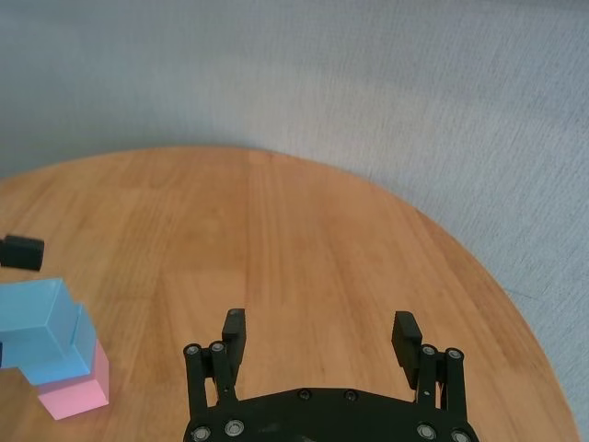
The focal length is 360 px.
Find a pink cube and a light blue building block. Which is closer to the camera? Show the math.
Pink cube: at (72, 396), depth ≈ 20.9 cm
Light blue building block: at (38, 308), depth ≈ 17.5 cm
Comparison: 17.5 < 20.9
Closer: light blue building block
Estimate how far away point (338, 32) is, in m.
0.399
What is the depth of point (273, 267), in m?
0.333
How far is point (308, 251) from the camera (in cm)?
35.2
